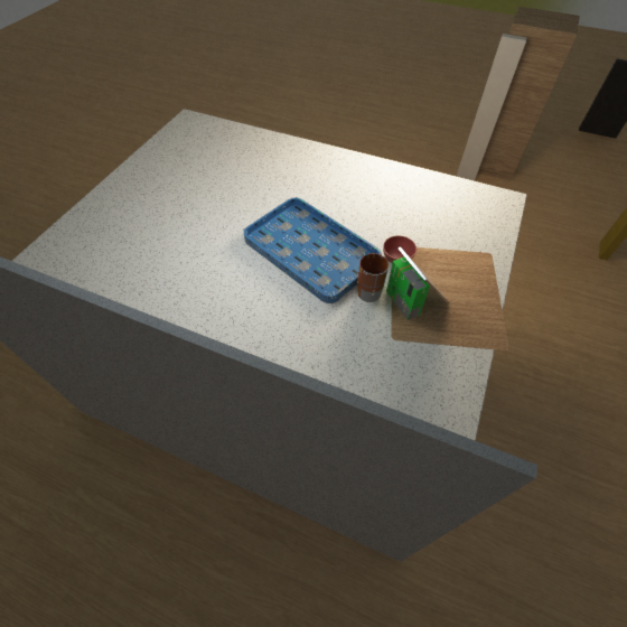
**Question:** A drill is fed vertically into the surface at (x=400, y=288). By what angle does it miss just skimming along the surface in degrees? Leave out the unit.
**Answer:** 0

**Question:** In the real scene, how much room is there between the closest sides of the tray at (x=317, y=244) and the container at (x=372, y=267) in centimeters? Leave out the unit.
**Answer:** 1.0

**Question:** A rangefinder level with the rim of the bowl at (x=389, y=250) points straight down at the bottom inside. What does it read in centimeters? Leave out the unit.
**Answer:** 4.0

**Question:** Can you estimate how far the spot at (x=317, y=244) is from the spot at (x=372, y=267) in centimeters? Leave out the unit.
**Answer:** 22.1

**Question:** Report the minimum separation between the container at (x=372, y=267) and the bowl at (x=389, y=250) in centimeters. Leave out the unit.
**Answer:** 7.8

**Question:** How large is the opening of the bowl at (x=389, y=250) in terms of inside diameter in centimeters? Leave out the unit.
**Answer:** 9.5

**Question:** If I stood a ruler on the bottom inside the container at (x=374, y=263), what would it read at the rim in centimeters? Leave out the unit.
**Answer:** 11.7

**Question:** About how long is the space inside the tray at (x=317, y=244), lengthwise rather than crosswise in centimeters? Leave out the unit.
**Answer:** 36.7

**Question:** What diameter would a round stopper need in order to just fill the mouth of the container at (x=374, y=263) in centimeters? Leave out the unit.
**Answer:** 7.3

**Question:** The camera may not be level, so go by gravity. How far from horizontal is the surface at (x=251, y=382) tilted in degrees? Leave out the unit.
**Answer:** 90

